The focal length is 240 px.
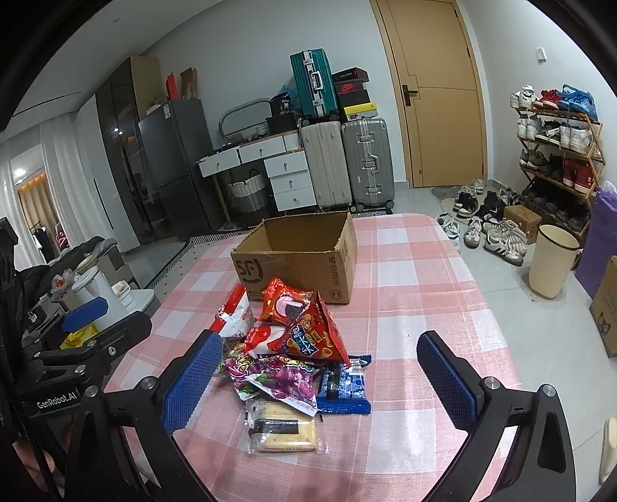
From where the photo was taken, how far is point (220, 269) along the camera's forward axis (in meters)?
0.671

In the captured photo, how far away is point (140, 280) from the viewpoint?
2.069m

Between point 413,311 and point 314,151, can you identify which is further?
point 314,151

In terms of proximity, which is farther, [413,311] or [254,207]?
[254,207]

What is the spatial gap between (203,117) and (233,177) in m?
0.927

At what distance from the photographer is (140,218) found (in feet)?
8.726

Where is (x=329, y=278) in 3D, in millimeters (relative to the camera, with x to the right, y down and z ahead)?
(18, 21, 421)

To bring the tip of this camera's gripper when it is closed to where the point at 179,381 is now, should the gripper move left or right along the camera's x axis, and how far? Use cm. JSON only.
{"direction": "left", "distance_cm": 4.9}

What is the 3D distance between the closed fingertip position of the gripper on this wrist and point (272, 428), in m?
0.204

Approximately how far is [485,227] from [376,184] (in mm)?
1048

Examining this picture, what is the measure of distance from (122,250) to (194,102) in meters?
2.634

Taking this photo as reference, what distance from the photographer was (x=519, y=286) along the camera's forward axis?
0.953 metres

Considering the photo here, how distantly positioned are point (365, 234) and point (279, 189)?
1.799 meters

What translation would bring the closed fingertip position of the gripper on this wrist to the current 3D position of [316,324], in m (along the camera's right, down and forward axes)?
(-0.004, 0.035, 0.164)

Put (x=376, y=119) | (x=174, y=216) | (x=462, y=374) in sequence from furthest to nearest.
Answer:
1. (x=174, y=216)
2. (x=376, y=119)
3. (x=462, y=374)

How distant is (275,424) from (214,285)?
0.452 meters

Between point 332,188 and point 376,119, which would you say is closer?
point 376,119

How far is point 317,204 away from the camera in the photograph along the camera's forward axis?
229.0 cm

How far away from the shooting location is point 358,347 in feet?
1.173

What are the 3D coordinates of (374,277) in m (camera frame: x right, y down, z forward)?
(0.117, 0.022, 0.496)

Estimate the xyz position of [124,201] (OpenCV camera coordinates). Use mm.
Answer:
(-2860, -959, 2494)

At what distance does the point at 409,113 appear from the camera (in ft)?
6.676

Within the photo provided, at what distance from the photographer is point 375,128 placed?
1.768 meters

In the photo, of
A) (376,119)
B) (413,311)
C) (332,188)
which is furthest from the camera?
(332,188)

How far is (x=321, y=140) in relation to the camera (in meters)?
1.891

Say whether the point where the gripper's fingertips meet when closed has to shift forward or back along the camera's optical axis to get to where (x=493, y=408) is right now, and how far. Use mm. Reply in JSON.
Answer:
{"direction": "back", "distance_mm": 80}

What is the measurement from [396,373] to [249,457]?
9.30 inches
